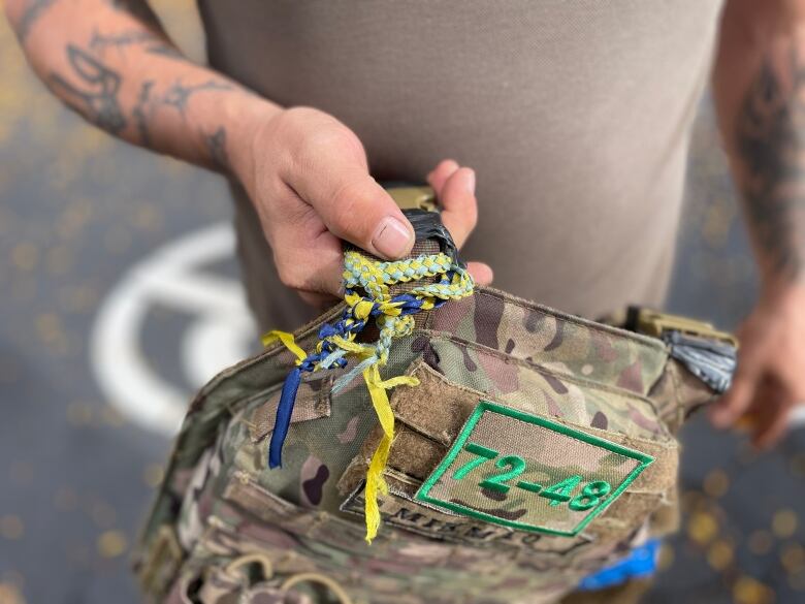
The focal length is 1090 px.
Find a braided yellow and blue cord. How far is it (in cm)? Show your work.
Pixel: (375, 352)
Endpoints: (278, 466), (408, 259)
Size in the image = √((408 - 278)² + (466 - 259)²) = 244 px
Real size ≈ 9.2 cm
Distance from the camera = focal length · real size / size in the image = 1090 · 9.2 / 244 = 41.1 cm
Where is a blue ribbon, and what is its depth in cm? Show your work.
Pixel: (332, 360)
Endpoints: (268, 466), (400, 294)
Size in the image = √((400 - 268)² + (466 - 294)²) = 217 px
Real size ≈ 8.3 cm
Distance from the camera = focal length · real size / size in the image = 1090 · 8.3 / 217 = 41.7 cm
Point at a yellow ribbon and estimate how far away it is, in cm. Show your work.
Pixel: (384, 441)
Endpoints: (369, 542), (376, 364)
Size in the image = √((376 - 369)² + (542 - 364)²) = 178 px
Real size ≈ 6.7 cm
Distance from the camera = focal length · real size / size in the image = 1090 · 6.7 / 178 = 41.0 cm
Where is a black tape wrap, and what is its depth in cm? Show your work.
Pixel: (433, 231)
Endpoints: (404, 210), (464, 264)
Size in the image = √((464 - 404)² + (264 - 210)²) = 81 px
Real size ≈ 3.2 cm
Distance from the camera = focal length · real size / size in the image = 1090 · 3.2 / 81 = 43.1 cm
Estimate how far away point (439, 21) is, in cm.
47.2
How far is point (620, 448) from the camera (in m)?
0.433
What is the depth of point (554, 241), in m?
0.549
